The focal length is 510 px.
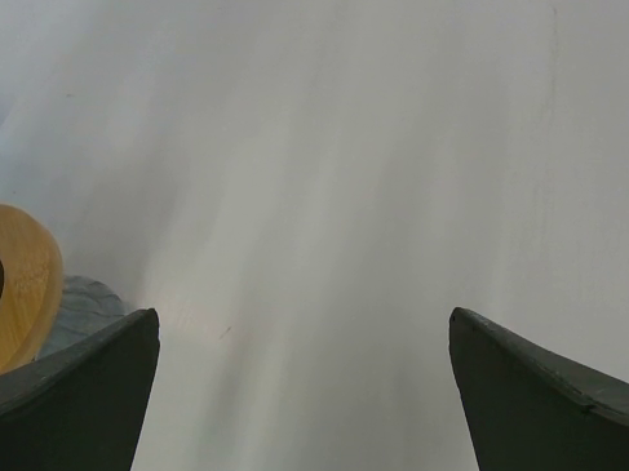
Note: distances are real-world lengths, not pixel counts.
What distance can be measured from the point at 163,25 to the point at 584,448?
534 mm

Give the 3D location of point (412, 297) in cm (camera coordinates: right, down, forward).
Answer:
(5.9, 3.7, 30.3)

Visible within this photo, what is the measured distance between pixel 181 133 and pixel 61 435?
362 mm

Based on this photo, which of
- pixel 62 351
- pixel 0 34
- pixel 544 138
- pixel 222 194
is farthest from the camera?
pixel 0 34

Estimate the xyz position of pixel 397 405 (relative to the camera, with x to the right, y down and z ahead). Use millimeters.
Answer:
(45, 94, 273)

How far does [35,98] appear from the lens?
500 millimetres

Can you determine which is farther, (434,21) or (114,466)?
(434,21)

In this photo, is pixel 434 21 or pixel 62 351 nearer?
pixel 62 351

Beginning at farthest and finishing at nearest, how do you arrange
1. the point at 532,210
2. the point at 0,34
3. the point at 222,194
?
the point at 0,34 > the point at 222,194 > the point at 532,210

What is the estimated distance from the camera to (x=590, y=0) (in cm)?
39.5

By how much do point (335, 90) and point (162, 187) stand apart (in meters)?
0.157

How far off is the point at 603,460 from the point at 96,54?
55.7 centimetres

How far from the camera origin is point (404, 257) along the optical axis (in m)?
0.318

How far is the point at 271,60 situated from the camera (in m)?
0.445

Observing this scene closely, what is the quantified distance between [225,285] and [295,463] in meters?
0.124

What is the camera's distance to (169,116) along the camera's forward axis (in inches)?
17.23

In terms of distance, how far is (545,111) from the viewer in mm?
351

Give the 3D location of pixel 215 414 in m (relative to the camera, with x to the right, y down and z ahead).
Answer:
(-0.059, 0.107, 0.293)

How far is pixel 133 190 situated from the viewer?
40.3 centimetres

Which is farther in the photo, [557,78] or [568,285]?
[557,78]

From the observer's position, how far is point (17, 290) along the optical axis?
0.241 meters

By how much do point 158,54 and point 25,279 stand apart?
0.311 metres

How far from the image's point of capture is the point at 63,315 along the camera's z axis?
0.918ft
